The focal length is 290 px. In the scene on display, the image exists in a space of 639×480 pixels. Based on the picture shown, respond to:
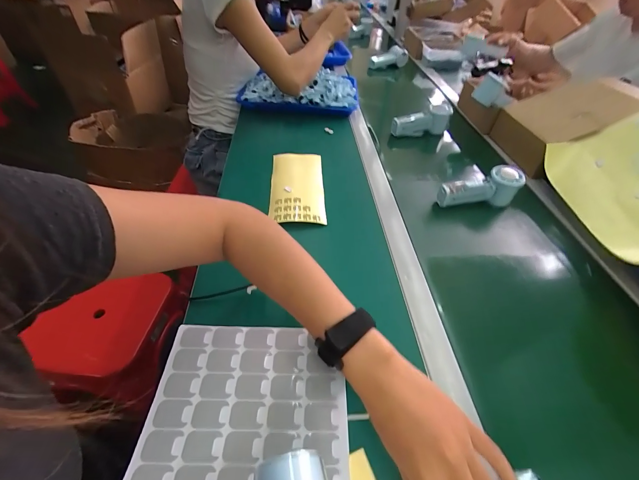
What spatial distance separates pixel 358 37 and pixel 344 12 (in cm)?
75.0

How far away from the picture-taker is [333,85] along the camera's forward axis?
32.14 inches

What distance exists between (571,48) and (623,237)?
3.341 ft

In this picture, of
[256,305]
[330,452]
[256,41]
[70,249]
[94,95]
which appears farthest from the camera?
[94,95]

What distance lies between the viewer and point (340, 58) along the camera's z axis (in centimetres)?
107.9

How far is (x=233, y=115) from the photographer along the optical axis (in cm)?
82.5

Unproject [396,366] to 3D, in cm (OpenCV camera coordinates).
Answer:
(7.0, 11.4, 26.5)

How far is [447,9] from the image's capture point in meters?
1.327

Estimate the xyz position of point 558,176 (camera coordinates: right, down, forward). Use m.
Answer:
(0.459, -0.122, 0.564)

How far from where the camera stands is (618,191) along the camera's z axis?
0.503m

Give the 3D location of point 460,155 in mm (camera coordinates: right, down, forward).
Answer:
(421, -251, 877)

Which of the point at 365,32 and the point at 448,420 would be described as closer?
the point at 448,420

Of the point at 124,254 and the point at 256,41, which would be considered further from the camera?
the point at 256,41

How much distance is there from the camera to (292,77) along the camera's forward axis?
2.474 ft

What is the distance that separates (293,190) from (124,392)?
0.574 metres

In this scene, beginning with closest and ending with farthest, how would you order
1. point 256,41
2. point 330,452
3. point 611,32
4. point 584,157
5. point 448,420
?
point 448,420
point 330,452
point 584,157
point 256,41
point 611,32

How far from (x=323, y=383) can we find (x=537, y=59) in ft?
4.602

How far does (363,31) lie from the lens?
1.421m

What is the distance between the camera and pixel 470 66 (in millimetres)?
1155

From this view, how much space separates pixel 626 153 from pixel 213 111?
90.2 centimetres

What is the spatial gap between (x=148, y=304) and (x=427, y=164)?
2.683 feet

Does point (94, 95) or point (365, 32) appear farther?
point (365, 32)

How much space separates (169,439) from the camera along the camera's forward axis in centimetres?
27.9
